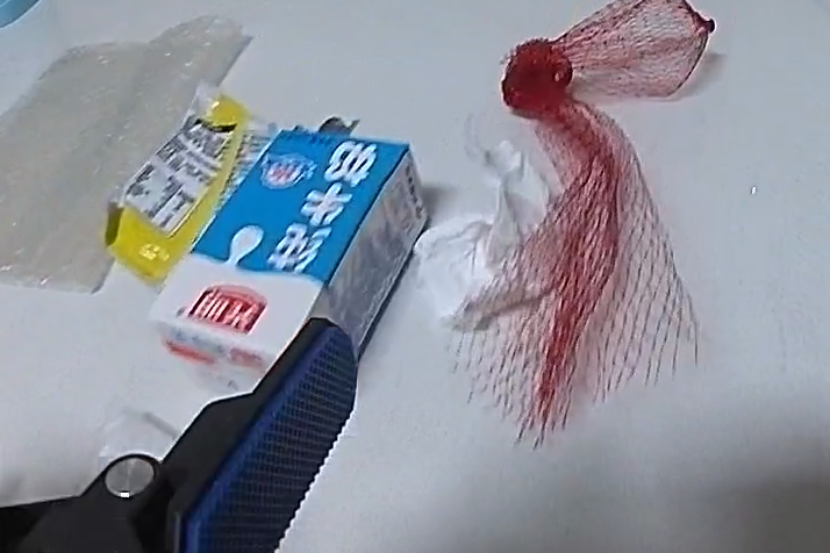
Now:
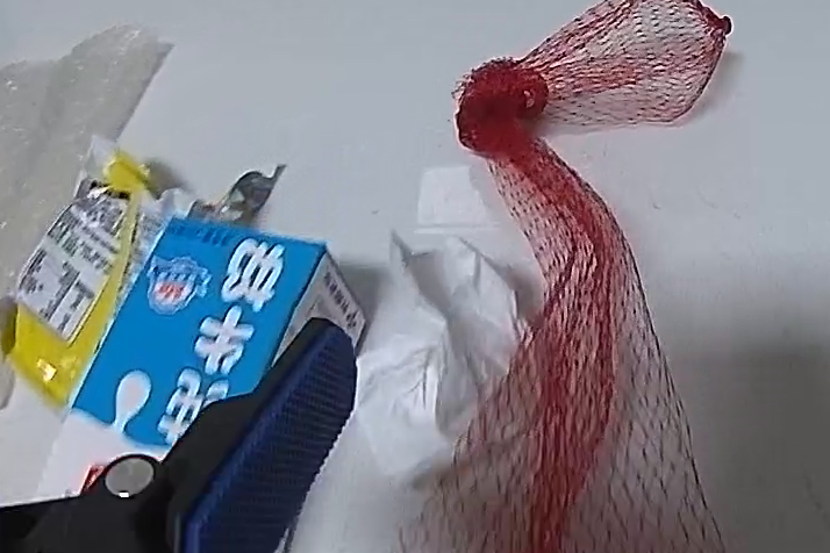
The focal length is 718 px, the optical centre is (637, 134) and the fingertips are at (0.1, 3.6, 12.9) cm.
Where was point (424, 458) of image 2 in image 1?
[474, 292]
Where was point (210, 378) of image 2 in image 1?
[314, 227]
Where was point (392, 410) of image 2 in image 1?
[448, 269]
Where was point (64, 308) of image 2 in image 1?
[167, 209]
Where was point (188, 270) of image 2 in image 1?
[297, 161]
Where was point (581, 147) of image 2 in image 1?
[597, 108]
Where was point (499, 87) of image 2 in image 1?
[537, 58]
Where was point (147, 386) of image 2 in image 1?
[259, 235]
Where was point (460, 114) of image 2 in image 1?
[506, 79]
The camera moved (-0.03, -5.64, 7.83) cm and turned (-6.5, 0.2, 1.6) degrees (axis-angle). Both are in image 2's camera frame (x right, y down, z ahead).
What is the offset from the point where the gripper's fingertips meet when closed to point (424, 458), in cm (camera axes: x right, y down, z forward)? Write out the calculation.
In image 1: (474, 292)
Lens distortion: too large to triangulate
Depth ≈ 18.0 cm
Right of the camera ≈ -5.9 cm
Down from the camera ≈ 9.1 cm
Offset = (right, down, depth) - fingertips = (-5.9, 9.1, 18.0) - (0.1, 3.6, 12.9) = (-6.0, 5.5, 5.1) cm
Between the fingers? no
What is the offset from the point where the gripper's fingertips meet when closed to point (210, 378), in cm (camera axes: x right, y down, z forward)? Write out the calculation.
In image 1: (314, 227)
Lens distortion: too large to triangulate
Depth ≈ 15.9 cm
Right of the camera ≈ -11.4 cm
Down from the camera ≈ 6.5 cm
Offset = (right, down, depth) - fingertips = (-11.4, 6.5, 15.9) - (0.1, 3.6, 12.9) = (-11.5, 2.9, 3.0) cm
Between the fingers? no
